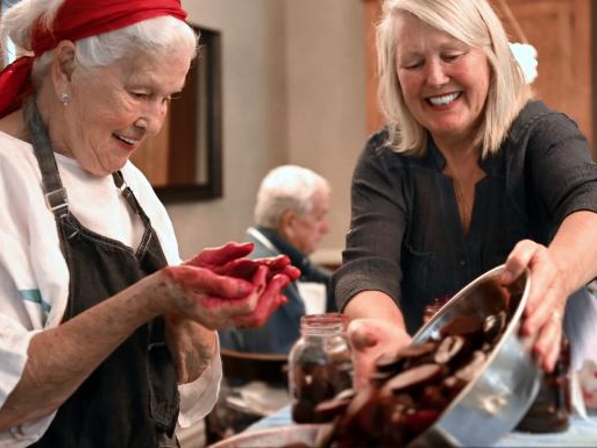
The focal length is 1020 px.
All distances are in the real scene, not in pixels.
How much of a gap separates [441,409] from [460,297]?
1.14ft

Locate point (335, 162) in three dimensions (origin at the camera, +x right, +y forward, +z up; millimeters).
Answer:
(210, 5714, 347)

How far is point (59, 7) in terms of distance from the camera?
5.90 ft

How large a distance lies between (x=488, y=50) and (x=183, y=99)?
9.90 ft

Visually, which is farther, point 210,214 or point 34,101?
point 210,214

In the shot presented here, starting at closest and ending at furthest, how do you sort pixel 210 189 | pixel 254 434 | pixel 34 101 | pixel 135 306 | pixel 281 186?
1. pixel 254 434
2. pixel 135 306
3. pixel 34 101
4. pixel 281 186
5. pixel 210 189

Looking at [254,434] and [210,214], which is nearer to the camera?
[254,434]

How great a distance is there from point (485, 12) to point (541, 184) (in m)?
0.36

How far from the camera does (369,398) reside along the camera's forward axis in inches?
45.0

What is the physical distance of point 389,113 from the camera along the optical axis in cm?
218

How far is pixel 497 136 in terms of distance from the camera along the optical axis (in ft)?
6.62

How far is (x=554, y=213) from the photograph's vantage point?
1933mm

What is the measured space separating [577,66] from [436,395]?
403 centimetres

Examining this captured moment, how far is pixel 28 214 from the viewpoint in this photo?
5.53ft

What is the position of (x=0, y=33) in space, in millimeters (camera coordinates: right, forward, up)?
(-563, 1920, 361)

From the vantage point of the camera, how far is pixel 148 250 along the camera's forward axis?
1.87m

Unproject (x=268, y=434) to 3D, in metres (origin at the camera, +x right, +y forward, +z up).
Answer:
(-0.04, 1.25, -0.26)

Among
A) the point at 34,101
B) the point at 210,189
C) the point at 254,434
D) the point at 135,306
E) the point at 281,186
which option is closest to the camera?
the point at 254,434

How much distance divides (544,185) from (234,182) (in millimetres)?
3536

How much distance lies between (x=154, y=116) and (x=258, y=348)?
2.06 meters

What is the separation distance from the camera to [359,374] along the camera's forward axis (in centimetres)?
143

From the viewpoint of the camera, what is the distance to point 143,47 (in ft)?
5.76

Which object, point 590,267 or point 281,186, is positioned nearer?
point 590,267
